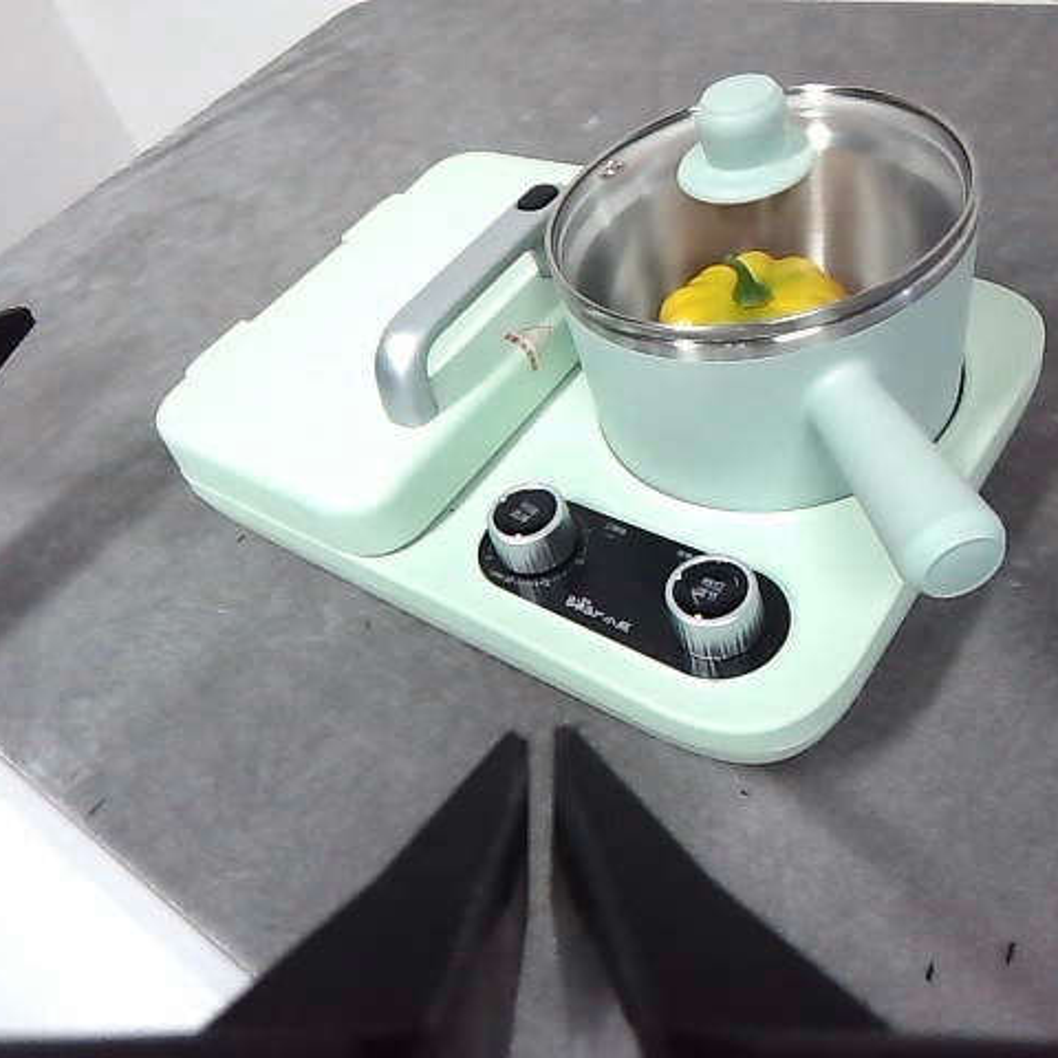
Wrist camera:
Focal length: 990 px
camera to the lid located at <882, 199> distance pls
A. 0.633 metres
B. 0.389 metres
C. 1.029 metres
B
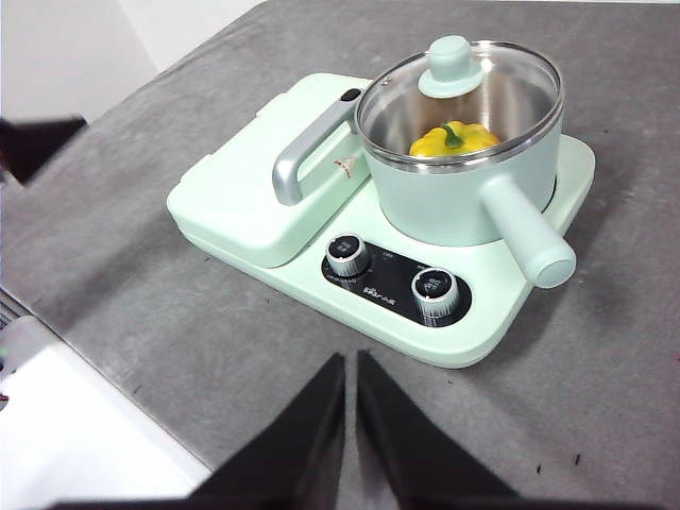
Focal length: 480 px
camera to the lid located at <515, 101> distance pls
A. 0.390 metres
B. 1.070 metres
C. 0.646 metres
A
